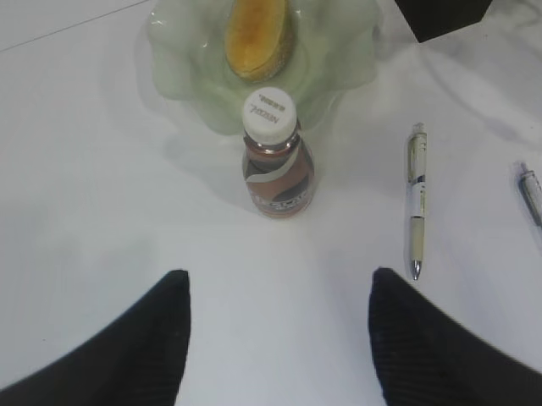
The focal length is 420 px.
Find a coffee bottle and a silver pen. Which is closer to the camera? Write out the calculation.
Coffee bottle: pixel (277, 161), depth ~ 27.5 cm
Silver pen: pixel (418, 141), depth ~ 39.6 cm
Depths: 27.5 < 39.6
Closer: coffee bottle
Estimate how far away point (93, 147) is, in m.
0.42
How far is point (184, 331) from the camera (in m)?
0.11
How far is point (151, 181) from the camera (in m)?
0.41
